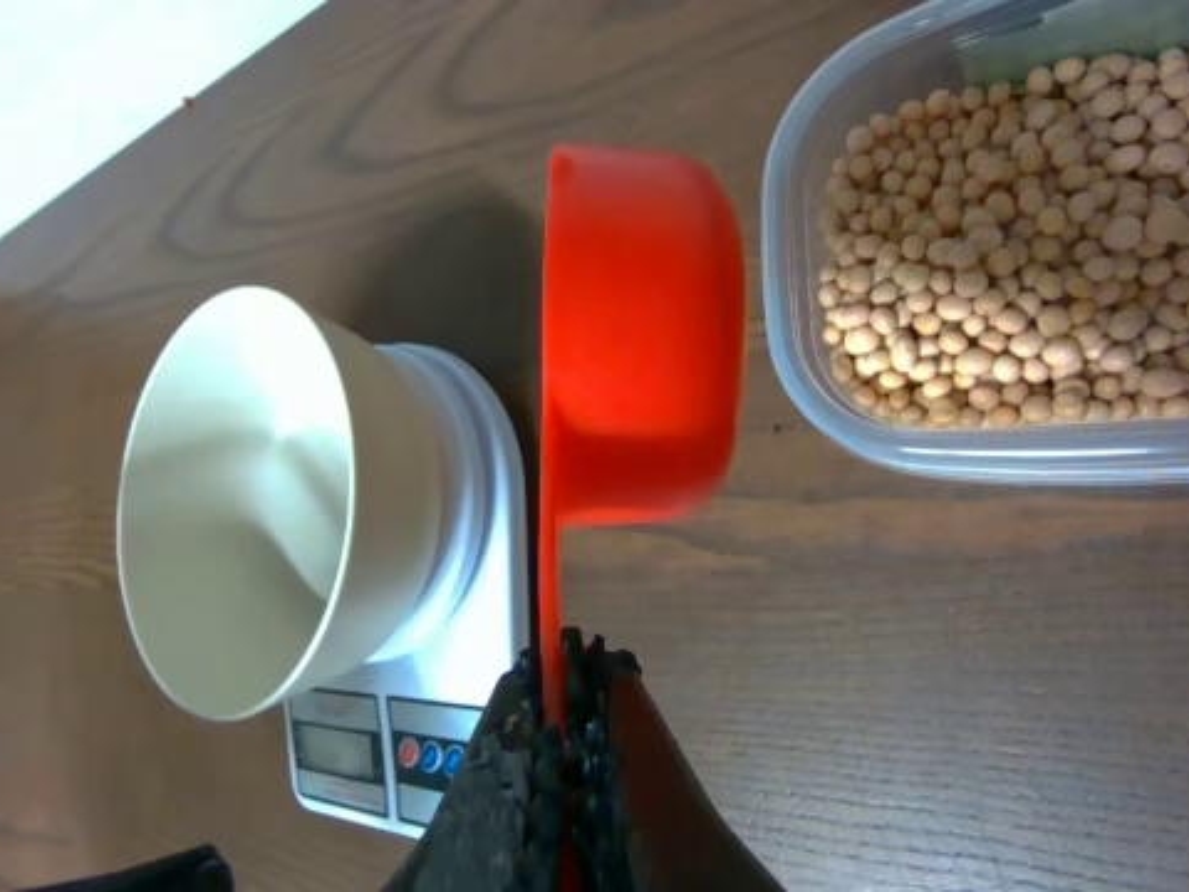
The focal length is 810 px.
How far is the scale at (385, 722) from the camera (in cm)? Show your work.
True size ≈ 21.0 cm
Edge pixels: (367, 823), (482, 379)
Size in pixels = √((482 − 367)² + (823 − 379)²) = 459 px
Depth = focal length × true size / size in pixels = 810 × 21.0 / 459 = 37.1 cm
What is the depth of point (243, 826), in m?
0.45
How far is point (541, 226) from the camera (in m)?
0.36
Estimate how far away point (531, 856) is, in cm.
6.1
